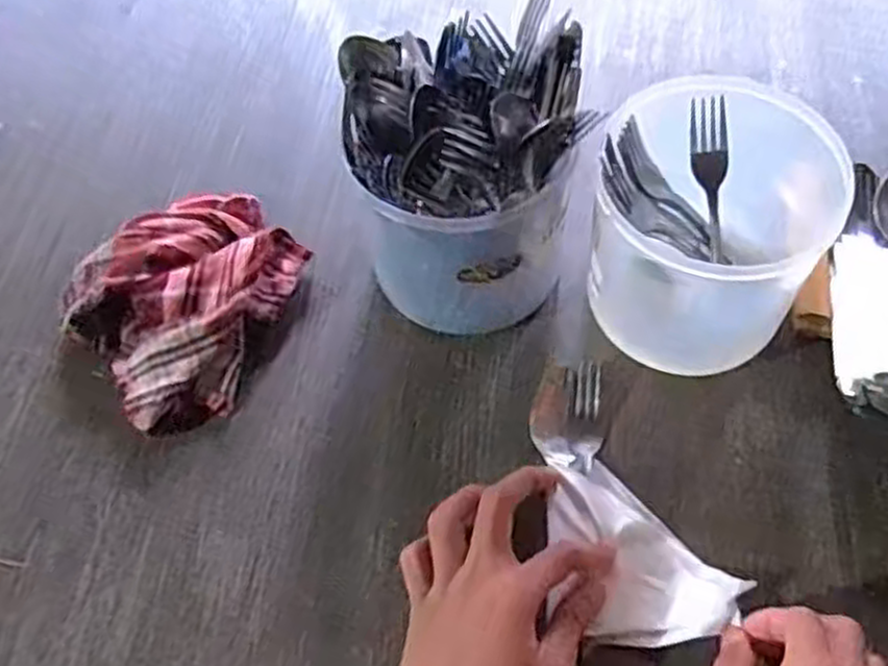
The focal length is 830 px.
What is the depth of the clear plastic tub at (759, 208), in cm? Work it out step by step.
Edges: (713, 74), (713, 376)
Real span ≈ 19.1 cm
Span in the image = 376 - 74 = 302 px
Depth = focal length * real span / span in the image = 830 * 19.1 / 302 = 52.5 cm
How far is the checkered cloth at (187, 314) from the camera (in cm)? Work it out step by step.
Edges: (308, 248), (131, 427)
Real span ≈ 16.9 cm
Span in the image = sqrt((308 - 131)^2 + (427 - 248)^2) = 252 px
Depth = focal length * real span / span in the image = 830 * 16.9 / 252 = 55.7 cm
